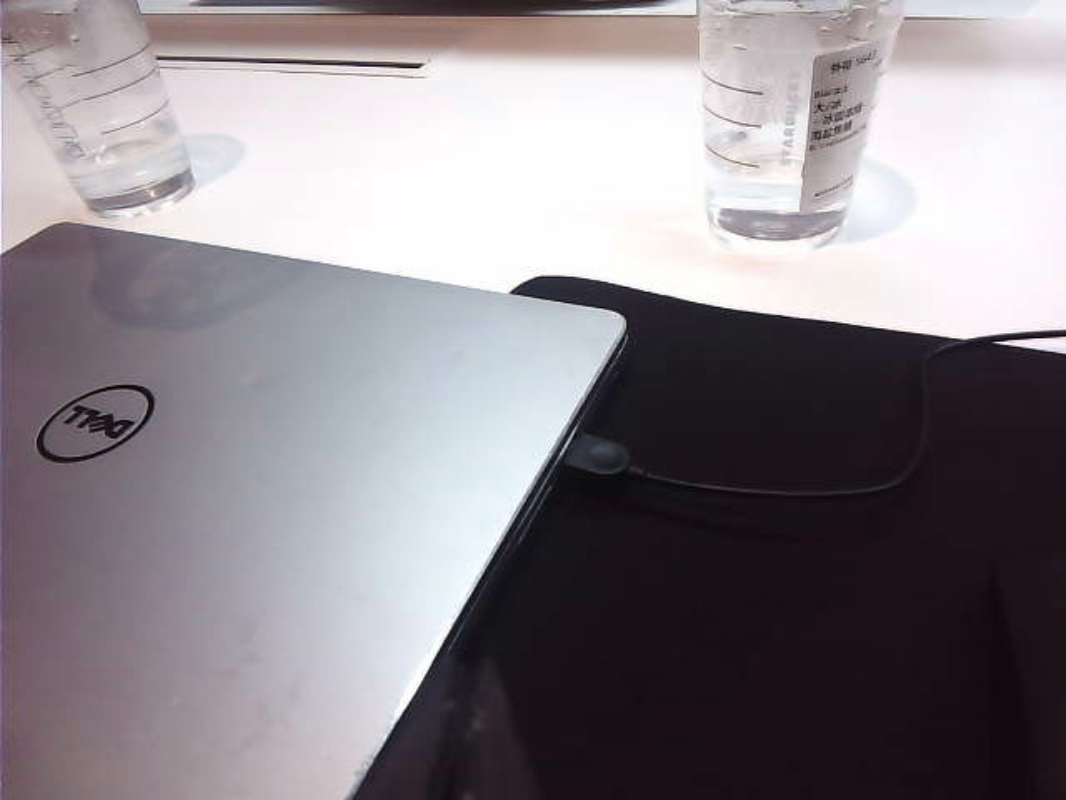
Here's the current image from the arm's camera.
the white label longest visible dimension (millimetres): 71
distance camera to the white label (millimetres): 309
